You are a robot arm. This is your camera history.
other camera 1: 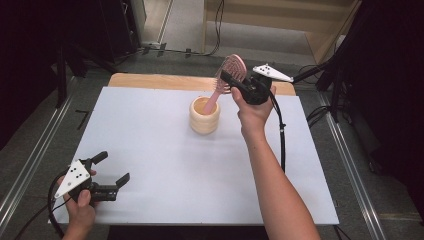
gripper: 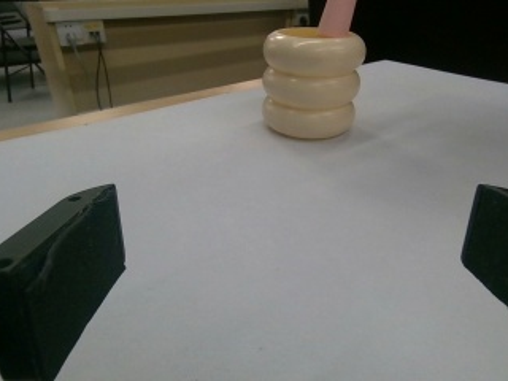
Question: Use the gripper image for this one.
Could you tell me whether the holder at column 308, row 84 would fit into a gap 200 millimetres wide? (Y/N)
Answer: Y.

